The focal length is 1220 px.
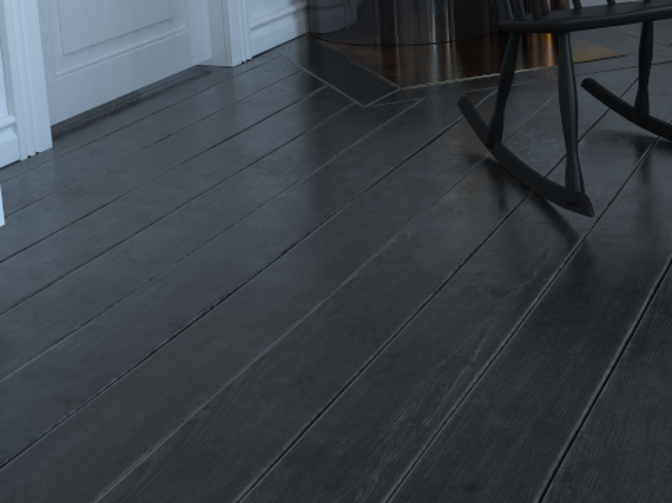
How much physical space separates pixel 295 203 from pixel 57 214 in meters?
0.52

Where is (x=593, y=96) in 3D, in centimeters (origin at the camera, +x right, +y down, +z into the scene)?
(66, -39, 311)

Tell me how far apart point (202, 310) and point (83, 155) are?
1070 mm

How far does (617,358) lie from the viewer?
1.91 meters

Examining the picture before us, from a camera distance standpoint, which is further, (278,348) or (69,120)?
(69,120)

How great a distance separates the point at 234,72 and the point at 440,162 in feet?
3.98

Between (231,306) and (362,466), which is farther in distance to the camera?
(231,306)

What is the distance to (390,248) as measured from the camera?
238cm

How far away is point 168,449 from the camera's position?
1.74 m

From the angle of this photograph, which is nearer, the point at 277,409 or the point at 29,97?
the point at 277,409

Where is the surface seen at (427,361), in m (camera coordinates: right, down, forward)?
(0.14, 0.16, 1.93)

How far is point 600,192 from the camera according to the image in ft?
8.50

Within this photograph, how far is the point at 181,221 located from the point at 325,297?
53 centimetres

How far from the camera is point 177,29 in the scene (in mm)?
3773

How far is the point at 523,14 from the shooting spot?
8.26ft

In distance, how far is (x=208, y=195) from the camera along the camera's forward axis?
2731 millimetres

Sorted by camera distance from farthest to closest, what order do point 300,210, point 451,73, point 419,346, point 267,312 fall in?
point 451,73 > point 300,210 > point 267,312 > point 419,346

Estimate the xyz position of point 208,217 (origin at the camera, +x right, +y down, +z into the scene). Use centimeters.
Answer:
(-27, -7, 260)

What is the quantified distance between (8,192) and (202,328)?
0.95m

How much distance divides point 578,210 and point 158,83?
1780 millimetres

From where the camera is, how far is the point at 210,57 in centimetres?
396

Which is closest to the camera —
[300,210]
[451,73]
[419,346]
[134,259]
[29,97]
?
[419,346]

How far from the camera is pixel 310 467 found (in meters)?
1.68
